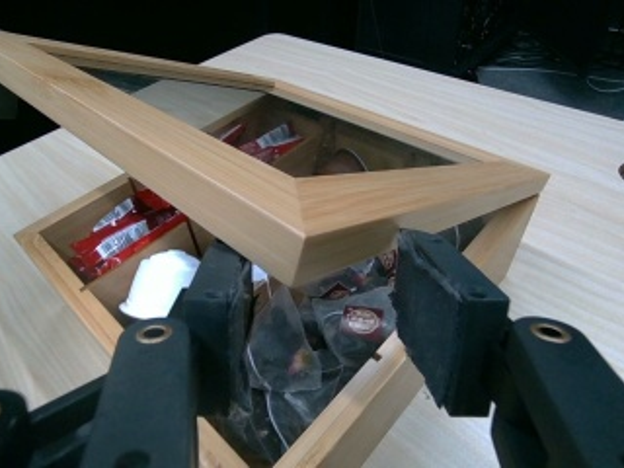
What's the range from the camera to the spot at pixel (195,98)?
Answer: 27.8 cm.
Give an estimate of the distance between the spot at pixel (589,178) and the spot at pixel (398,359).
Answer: 30.4 cm.
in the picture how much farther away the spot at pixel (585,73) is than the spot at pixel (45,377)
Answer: 133.7 cm.
